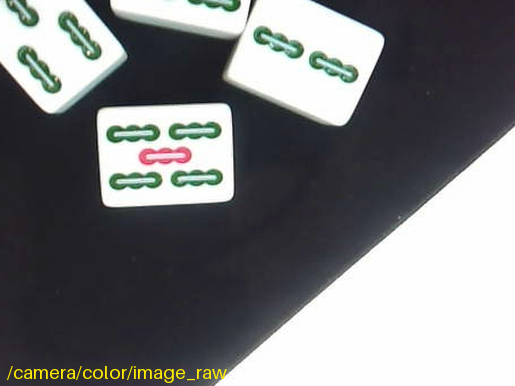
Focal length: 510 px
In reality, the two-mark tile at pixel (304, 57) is 1.7 in wide.
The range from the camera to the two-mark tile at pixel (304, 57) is 6.6 in.
